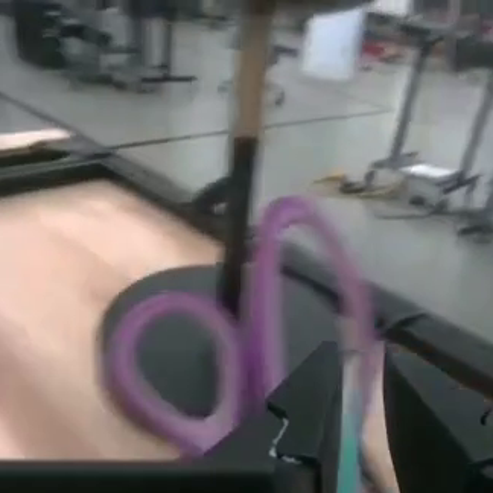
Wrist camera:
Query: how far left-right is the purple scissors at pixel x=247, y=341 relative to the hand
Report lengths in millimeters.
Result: 30 millimeters left
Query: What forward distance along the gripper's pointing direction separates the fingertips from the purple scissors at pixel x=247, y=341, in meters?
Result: approx. 0.032 meters
